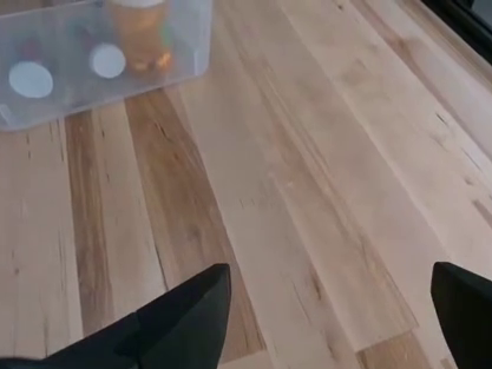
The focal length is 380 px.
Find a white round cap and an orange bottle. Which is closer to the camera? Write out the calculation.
White round cap: at (31, 80), depth: about 25.0 cm
Orange bottle: at (142, 34), depth: about 27.5 cm
Comparison: 25.0 < 27.5
Closer to the camera: white round cap
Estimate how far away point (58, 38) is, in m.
0.24
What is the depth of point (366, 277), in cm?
23.8
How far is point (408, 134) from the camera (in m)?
0.32
